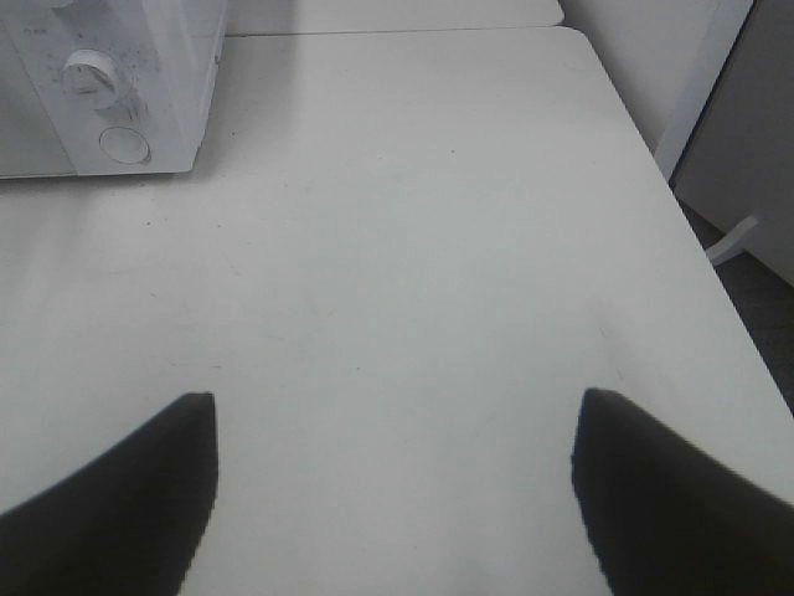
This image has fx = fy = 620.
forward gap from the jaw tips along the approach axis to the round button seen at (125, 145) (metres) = 0.394
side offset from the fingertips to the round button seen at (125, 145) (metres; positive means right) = -0.203
